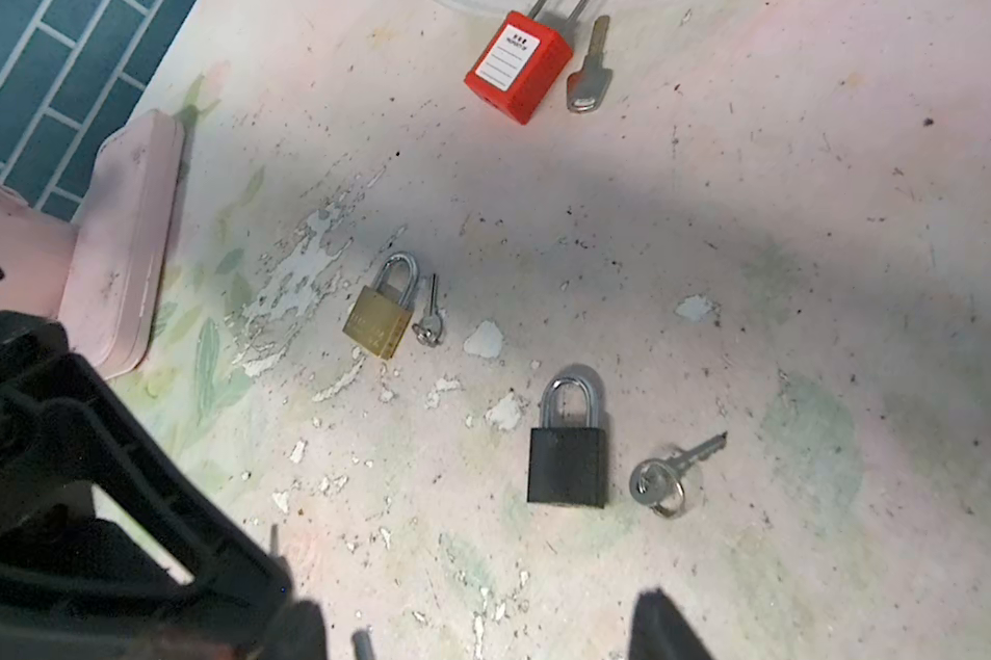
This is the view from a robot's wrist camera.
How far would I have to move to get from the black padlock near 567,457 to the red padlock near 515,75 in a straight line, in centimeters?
17.9 centimeters
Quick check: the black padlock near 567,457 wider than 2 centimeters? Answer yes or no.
Yes
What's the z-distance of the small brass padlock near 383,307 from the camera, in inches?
14.6 inches
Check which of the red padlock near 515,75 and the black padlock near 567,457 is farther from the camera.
The red padlock
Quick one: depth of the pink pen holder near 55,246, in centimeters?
55.3 centimeters
